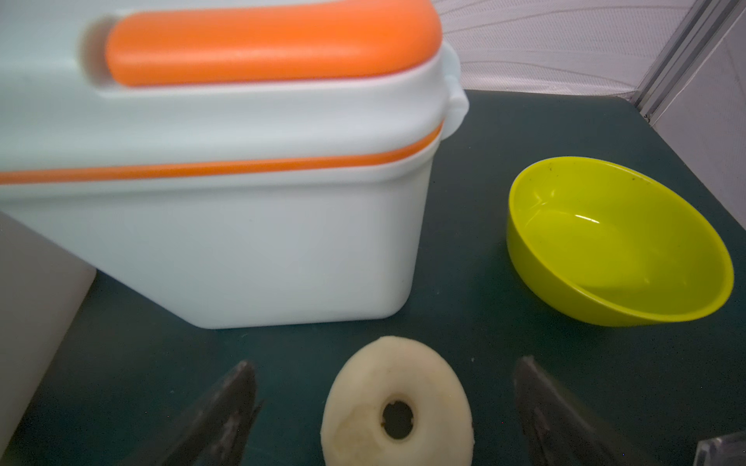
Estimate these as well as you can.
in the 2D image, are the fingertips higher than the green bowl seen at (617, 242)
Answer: No.
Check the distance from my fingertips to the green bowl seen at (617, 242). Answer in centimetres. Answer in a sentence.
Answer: The gap is 21.8 cm.
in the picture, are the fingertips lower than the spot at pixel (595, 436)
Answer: No.
